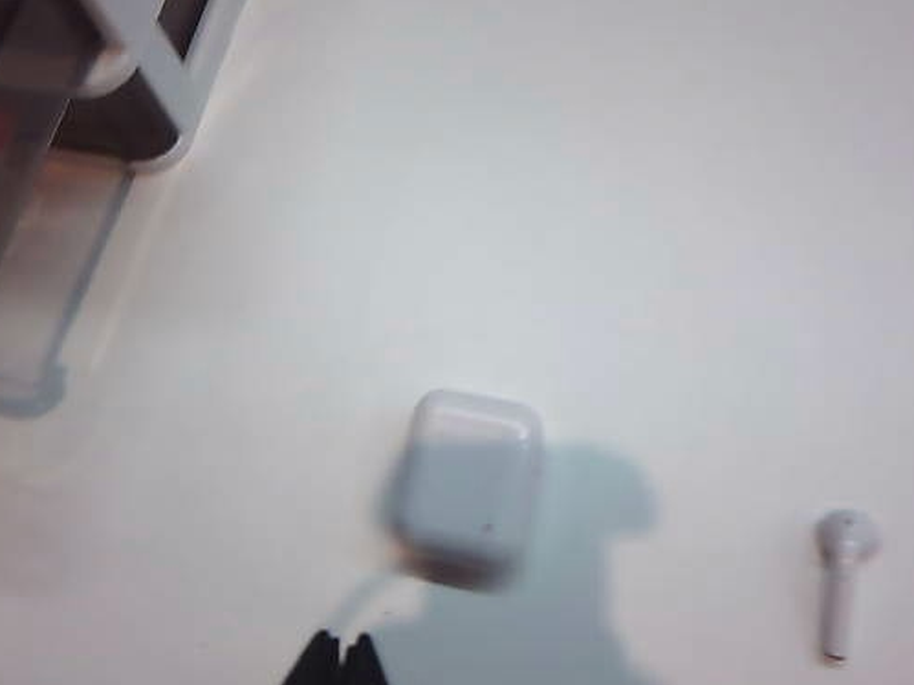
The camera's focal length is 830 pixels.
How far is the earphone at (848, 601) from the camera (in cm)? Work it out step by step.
Real size ≈ 4.5 cm
Opposite edges: (848, 510), (848, 660)
Apparent size = 660 − 510 = 150 px
Distance from the camera = focal length × real size / apparent size = 830 × 4.5 / 150 = 24.9 cm
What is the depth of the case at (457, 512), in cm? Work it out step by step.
Real size ≈ 6.3 cm
Opposite edges: (441, 585), (485, 396)
Apparent size = √((485 − 441)² + (585 − 396)²) = 194 px
Distance from the camera = focal length × real size / apparent size = 830 × 6.3 / 194 = 27.0 cm
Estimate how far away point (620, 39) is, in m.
0.344
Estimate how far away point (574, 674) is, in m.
0.256
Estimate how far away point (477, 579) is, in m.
0.269
